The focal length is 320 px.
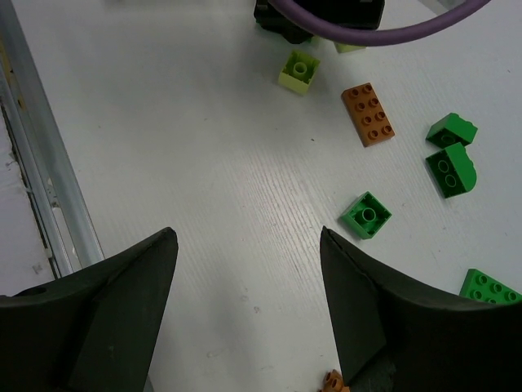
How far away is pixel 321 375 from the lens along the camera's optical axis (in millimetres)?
283

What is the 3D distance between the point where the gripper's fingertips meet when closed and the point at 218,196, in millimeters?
162

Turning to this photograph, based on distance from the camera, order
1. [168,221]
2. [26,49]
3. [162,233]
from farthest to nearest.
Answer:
[26,49]
[168,221]
[162,233]

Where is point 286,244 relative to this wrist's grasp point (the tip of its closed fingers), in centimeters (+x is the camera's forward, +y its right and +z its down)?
(15.4, 3.0, 2.5)

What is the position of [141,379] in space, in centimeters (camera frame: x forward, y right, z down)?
(10.7, -4.1, 6.1)

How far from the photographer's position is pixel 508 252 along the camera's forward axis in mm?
325

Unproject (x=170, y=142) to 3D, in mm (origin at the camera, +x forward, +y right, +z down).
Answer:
(312, -88, -58)

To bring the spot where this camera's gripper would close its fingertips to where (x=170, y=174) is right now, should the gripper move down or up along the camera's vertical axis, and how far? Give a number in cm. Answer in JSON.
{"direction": "up", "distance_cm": 4.2}

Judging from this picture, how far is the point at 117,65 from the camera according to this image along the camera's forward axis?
32.2 centimetres

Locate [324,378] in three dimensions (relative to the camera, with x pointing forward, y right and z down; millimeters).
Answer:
(283, 56, 159)

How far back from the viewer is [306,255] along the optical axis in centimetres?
30.4

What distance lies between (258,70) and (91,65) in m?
0.170

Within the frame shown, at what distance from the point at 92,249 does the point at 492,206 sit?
0.400 metres

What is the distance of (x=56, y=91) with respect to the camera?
0.311 meters

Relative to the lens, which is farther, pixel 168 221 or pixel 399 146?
pixel 399 146

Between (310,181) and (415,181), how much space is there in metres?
0.112

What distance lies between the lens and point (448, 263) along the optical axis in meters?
0.316

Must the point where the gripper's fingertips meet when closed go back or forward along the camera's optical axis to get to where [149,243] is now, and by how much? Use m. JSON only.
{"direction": "back", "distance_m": 0.028}

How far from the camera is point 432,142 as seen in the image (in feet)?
1.110

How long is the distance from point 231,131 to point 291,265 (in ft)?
0.469

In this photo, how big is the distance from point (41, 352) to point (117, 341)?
31mm

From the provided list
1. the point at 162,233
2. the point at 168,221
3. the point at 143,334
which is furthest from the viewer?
the point at 168,221

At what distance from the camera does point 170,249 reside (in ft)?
0.466

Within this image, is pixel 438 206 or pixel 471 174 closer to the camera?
pixel 471 174

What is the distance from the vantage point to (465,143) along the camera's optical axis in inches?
12.39

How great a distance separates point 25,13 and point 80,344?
39.2 cm

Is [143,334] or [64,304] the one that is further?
[143,334]
